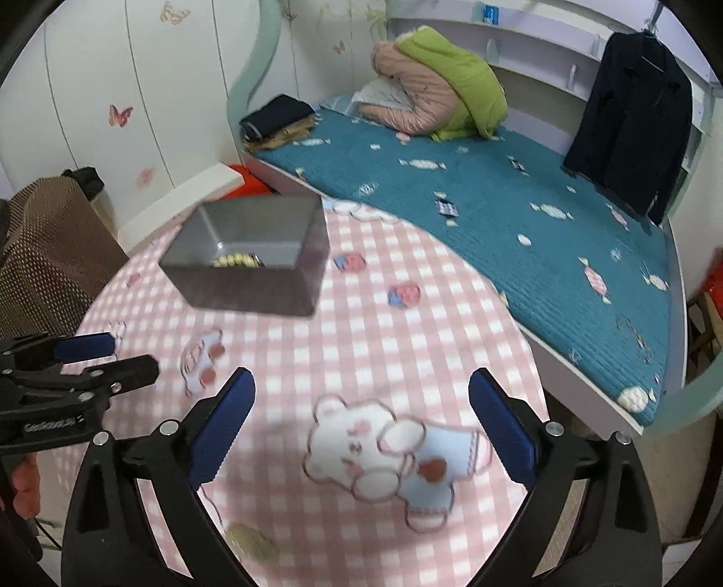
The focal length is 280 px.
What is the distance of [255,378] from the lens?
0.210m

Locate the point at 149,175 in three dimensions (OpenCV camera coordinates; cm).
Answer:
(-98.5, -55.1, 93.1)

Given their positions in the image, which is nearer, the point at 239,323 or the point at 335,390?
the point at 335,390

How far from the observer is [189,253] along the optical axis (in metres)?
0.249

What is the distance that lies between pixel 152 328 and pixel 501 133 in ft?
5.322

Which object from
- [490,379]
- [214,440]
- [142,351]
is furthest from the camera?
[142,351]

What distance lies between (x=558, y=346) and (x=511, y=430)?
22.93 inches

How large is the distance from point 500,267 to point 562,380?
32.4 centimetres

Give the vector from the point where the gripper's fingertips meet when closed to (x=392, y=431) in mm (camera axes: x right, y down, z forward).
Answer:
(22, 62, 53)

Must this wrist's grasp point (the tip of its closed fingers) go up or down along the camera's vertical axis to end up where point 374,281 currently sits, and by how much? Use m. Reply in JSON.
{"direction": "up", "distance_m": 0.049}

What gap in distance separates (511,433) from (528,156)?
54.78 inches

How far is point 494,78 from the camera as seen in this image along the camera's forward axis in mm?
897

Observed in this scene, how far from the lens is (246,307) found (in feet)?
0.788

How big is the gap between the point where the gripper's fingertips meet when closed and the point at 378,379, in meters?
0.083

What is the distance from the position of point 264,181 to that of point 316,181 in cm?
43.4

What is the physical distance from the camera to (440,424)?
0.596 feet

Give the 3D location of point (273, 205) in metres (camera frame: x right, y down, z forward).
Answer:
(-0.086, -0.087, 0.255)

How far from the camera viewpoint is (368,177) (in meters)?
0.876

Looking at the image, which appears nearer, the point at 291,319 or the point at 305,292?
the point at 305,292

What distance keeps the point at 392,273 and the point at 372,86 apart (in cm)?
130.7

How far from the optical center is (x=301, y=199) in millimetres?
248

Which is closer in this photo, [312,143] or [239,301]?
[239,301]

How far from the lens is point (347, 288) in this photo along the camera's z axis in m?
0.260

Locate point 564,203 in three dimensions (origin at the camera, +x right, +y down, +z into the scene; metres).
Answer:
(0.753, -0.333, 0.791)

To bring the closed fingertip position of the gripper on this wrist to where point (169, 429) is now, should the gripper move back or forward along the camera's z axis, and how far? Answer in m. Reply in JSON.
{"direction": "back", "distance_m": 0.067}

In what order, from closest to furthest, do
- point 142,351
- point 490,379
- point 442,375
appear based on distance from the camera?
point 490,379 < point 442,375 < point 142,351

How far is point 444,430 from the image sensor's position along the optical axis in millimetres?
179
